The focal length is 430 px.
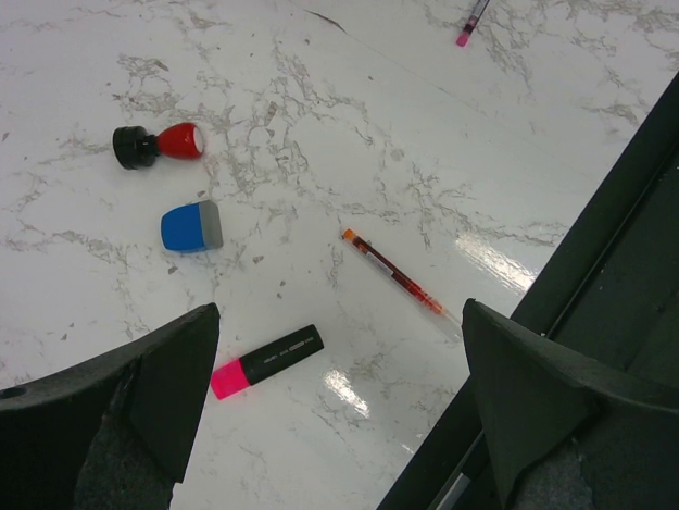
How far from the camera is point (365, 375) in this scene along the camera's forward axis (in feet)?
1.24

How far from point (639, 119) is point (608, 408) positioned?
1.396 feet

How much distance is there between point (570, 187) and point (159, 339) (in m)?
0.39

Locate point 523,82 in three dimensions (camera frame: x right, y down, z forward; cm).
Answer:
(17.6, -16.6, 40.6)

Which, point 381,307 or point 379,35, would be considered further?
point 379,35

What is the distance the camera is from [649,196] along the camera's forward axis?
37.6cm

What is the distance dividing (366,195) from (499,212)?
123 mm

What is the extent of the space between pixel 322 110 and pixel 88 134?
250 mm

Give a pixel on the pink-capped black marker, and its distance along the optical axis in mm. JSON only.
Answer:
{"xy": [265, 361], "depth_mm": 372}

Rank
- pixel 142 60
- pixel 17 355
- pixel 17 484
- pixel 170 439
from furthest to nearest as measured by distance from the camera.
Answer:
pixel 142 60, pixel 17 355, pixel 170 439, pixel 17 484

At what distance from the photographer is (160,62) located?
0.45 metres

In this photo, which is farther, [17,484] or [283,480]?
[283,480]

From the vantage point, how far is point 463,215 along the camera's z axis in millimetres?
391

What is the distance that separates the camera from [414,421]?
366 mm

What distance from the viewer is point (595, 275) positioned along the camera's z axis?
0.37m

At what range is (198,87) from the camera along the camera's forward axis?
0.44 meters

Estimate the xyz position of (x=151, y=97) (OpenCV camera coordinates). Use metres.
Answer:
(-0.198, -0.166, 0.448)

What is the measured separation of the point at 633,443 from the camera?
60mm
